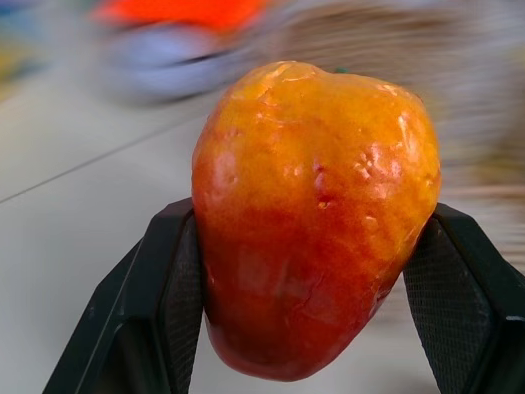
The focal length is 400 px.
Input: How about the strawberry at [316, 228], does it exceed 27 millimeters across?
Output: Yes
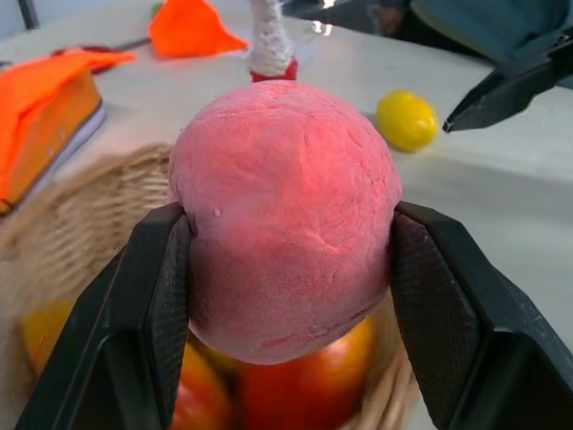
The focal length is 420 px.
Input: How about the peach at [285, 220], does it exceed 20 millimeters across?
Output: Yes
